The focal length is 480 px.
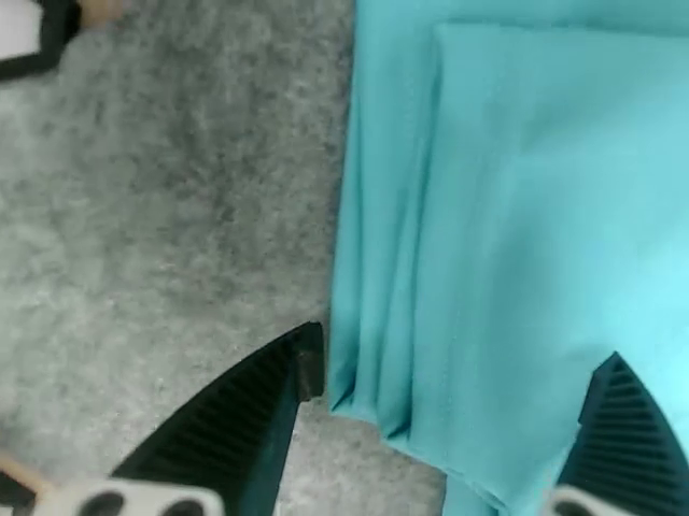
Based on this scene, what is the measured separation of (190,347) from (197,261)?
0.099ft

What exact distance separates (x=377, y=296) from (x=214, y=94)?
61mm

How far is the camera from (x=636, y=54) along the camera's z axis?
0.099 meters

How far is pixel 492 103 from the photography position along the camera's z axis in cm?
10.4

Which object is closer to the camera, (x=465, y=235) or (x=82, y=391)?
(x=465, y=235)

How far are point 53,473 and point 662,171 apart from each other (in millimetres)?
207

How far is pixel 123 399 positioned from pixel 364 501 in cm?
8.8

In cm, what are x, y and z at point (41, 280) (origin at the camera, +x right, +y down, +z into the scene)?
(-8.6, 0.6, 13.4)

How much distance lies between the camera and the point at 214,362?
146 millimetres

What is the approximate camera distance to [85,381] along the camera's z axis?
0.150 m

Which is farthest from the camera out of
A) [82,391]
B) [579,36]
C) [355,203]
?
[82,391]

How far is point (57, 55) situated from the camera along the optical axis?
0.105m

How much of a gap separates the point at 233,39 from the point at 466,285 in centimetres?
7.8

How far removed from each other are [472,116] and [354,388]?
79 mm

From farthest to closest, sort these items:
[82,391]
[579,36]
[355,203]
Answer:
1. [82,391]
2. [355,203]
3. [579,36]

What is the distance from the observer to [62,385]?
15.1cm

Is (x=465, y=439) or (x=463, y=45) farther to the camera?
(x=465, y=439)

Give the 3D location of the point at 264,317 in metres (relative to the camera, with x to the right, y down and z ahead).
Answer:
(-0.026, 0.017, 0.138)

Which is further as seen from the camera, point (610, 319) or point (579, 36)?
point (610, 319)

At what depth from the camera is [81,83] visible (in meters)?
0.107

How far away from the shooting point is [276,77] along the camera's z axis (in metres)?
0.107

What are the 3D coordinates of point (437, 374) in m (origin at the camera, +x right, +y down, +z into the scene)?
(0.023, 0.032, 0.132)

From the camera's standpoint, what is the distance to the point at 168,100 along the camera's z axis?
0.108 m
